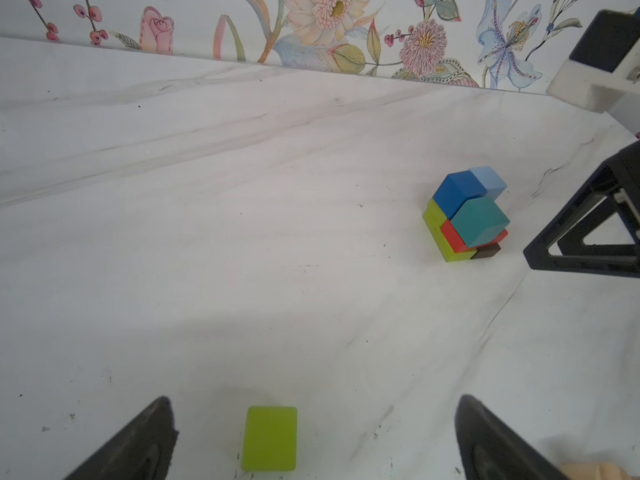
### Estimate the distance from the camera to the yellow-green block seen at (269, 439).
16.4 cm

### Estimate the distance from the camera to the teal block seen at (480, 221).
26.0 cm

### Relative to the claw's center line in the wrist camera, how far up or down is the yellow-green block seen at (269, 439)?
down 7.7 cm

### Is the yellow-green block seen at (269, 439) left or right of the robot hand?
left

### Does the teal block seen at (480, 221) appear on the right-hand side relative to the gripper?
yes

